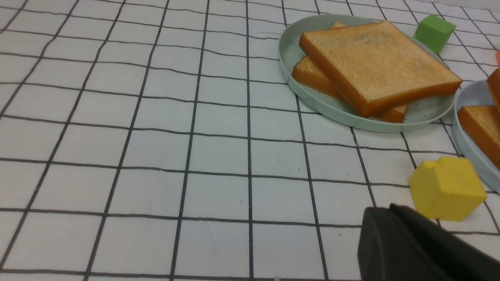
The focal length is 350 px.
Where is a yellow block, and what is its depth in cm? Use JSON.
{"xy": [446, 187], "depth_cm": 24.3}
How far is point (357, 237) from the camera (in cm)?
24.6
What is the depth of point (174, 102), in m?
0.311
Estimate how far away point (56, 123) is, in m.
0.276
